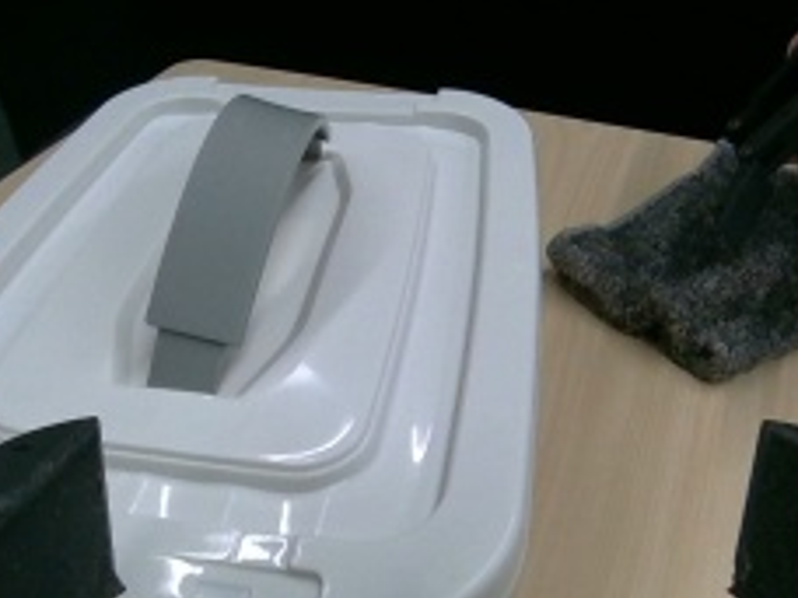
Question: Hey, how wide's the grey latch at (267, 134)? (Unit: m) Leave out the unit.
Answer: 0.024

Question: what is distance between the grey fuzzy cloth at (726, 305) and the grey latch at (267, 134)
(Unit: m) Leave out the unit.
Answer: 0.277

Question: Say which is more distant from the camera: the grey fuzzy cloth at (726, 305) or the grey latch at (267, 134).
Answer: grey fuzzy cloth

